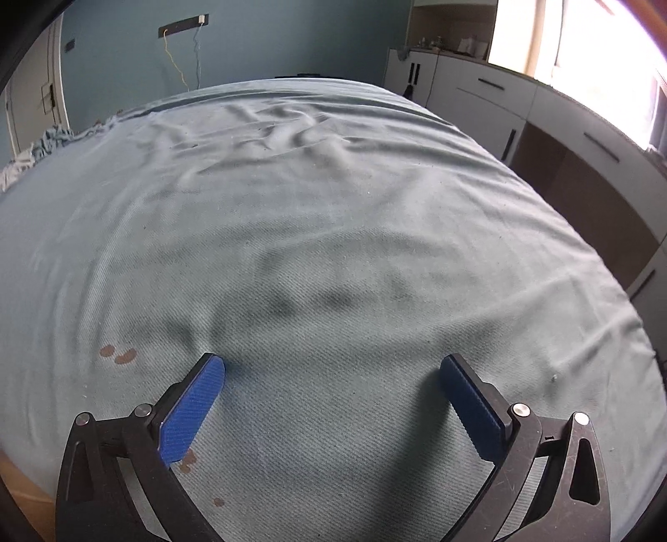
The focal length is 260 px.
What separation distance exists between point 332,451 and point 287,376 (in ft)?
0.12

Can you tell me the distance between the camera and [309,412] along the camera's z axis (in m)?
0.09

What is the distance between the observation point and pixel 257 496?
70 mm

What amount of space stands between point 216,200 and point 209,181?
1.43 inches

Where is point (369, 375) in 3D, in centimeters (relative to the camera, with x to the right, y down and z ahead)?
(1.6, 4.0, 10.4)

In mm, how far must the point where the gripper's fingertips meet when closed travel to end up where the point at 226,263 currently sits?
78

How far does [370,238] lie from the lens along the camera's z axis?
0.16 m

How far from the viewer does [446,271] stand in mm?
143

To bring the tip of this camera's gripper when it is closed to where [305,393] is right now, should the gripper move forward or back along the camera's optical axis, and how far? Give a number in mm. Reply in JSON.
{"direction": "back", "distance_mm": 31}

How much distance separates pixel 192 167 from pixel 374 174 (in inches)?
7.02

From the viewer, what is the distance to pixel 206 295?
0.407ft

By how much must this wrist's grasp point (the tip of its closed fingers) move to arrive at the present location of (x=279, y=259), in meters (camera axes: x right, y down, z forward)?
(-0.031, -0.049, 0.012)

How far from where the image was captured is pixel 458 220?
178 mm

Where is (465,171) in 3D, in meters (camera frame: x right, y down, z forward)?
(0.149, -0.123, 0.242)

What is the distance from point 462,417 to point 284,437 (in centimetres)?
7.0

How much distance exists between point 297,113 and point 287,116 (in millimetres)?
17

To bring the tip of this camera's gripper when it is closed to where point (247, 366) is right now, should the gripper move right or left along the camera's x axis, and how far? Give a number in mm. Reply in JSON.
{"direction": "left", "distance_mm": 38}

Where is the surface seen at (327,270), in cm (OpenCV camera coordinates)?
(-0.2, -0.6, 13.8)

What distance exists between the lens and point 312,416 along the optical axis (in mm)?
93

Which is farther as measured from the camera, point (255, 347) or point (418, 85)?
point (418, 85)

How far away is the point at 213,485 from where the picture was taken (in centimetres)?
7.0

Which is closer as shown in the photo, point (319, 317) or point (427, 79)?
point (319, 317)

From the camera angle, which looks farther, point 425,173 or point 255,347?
point 425,173

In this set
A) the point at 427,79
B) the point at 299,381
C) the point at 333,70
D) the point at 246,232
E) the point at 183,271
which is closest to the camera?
the point at 299,381

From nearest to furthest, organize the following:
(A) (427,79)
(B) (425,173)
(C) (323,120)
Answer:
(B) (425,173)
(C) (323,120)
(A) (427,79)

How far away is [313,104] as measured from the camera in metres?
0.36

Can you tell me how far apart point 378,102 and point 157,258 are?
46.2 cm
